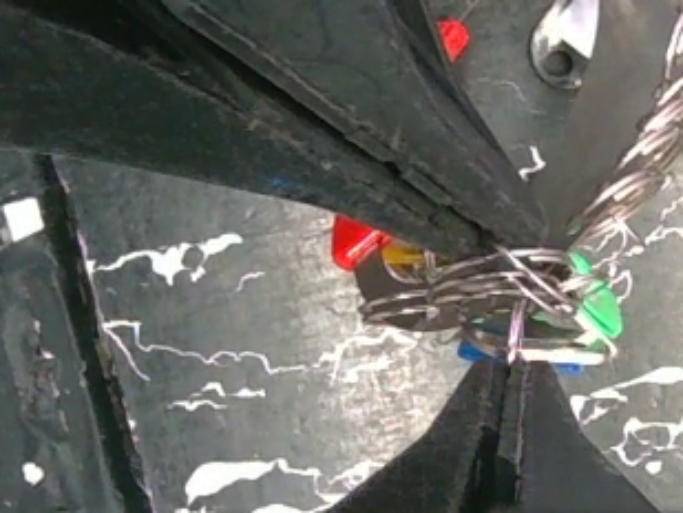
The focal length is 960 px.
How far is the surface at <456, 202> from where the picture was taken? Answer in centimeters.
About 13.9 centimeters
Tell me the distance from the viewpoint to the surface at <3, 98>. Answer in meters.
About 0.101 meters
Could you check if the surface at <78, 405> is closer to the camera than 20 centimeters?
No
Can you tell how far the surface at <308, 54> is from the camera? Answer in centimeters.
About 11.1 centimeters
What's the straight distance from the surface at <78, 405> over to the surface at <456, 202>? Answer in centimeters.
About 19.2 centimeters
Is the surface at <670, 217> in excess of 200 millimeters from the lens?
Yes
